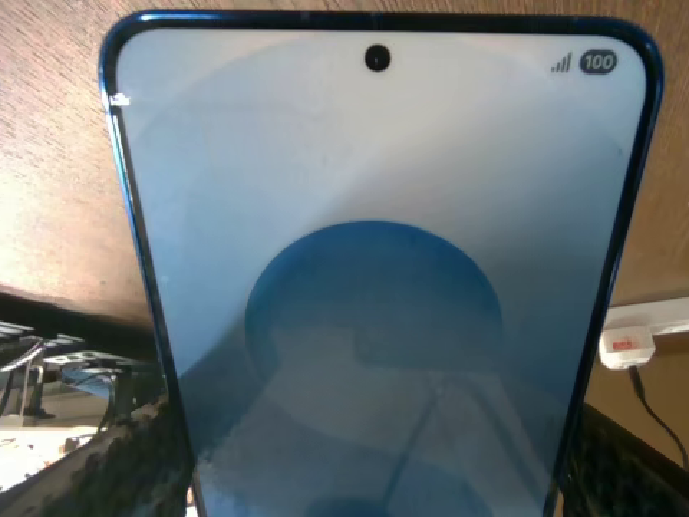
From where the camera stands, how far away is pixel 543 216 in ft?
0.224

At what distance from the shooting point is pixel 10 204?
0.829 ft

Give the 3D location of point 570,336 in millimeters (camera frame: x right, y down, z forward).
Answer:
(39, 13, 76)

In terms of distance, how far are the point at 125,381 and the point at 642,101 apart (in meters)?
0.538

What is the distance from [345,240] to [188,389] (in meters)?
0.042

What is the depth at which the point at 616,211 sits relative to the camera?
6.7 cm

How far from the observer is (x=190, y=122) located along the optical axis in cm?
6.8

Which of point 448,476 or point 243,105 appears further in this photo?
point 448,476

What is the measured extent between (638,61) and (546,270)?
32 mm

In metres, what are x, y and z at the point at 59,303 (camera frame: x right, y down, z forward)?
(-0.232, 0.037, 0.400)

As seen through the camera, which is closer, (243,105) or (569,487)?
(243,105)

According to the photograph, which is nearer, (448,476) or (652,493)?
(652,493)

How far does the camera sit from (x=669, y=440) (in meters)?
0.729

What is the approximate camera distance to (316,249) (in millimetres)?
74

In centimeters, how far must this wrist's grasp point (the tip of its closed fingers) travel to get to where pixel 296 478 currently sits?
2.0

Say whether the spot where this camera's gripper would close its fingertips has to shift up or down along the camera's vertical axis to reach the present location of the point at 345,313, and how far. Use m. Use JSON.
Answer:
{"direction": "up", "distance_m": 0.025}

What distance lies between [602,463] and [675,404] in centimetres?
87.2

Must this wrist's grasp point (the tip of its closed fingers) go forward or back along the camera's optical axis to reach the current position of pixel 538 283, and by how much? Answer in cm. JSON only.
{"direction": "back", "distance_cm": 2.2}

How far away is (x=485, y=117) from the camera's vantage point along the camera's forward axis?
63mm

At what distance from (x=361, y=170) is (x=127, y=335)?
1.581ft

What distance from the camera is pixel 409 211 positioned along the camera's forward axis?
70 millimetres

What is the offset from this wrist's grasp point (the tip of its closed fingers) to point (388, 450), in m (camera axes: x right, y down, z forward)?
(0.001, 0.003, -0.006)

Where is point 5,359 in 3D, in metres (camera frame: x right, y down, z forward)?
(-0.306, 0.092, 0.446)

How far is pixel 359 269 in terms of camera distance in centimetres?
7.5
